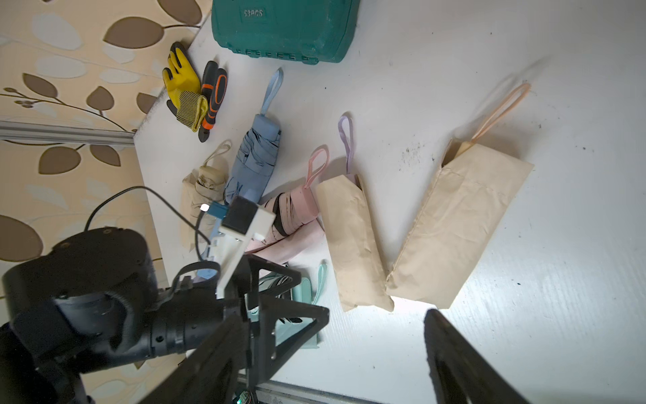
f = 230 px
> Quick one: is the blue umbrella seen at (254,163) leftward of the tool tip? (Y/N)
Y
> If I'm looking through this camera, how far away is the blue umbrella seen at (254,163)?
about 37.4 cm
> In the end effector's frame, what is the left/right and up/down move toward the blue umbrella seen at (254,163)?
left by 12.5 cm; down by 3.1 cm
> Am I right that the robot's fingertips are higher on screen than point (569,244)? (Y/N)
N
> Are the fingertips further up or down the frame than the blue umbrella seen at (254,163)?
down
